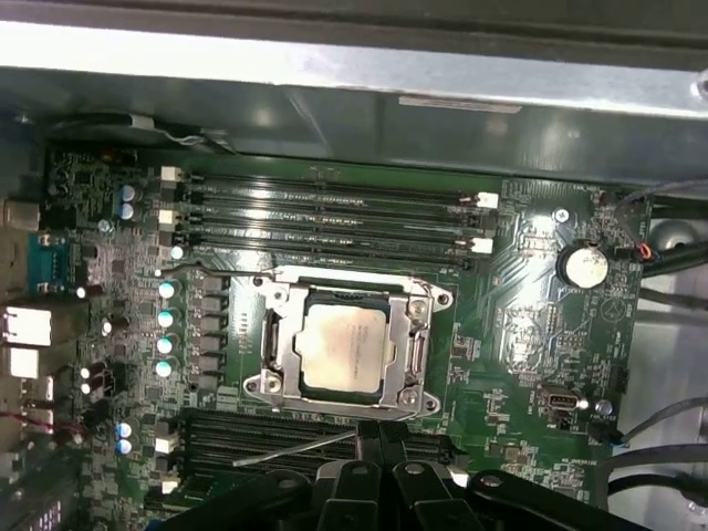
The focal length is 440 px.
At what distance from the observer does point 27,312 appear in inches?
8.01

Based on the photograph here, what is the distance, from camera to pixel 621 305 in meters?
0.218

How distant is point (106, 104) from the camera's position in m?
0.158

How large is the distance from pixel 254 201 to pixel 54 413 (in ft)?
0.499

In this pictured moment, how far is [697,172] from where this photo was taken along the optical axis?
0.552 ft

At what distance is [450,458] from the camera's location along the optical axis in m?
0.214

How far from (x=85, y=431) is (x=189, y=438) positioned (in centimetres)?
5.8

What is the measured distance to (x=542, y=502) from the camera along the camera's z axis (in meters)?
0.099

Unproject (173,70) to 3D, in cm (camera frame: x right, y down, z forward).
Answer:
(-2.9, -3.3, 7.0)

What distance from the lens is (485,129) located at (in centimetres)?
13.6

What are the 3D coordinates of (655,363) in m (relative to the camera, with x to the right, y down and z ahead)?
(0.164, 0.049, 0.234)

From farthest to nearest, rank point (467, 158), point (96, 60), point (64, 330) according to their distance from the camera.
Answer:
1. point (64, 330)
2. point (467, 158)
3. point (96, 60)

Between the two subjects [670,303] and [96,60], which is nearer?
[96,60]

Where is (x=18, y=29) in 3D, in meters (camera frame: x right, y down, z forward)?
(-0.054, -0.039, 0.070)

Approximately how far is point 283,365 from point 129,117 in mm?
131

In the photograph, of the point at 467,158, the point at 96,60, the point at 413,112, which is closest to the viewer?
the point at 96,60

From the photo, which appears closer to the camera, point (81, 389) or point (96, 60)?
point (96, 60)

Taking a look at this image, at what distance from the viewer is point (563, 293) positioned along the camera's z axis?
0.719 feet

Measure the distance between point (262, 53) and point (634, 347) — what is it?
0.806 ft

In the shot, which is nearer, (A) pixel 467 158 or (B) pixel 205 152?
(A) pixel 467 158

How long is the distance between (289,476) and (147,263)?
16.0cm

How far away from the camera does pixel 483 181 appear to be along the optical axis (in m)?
0.214
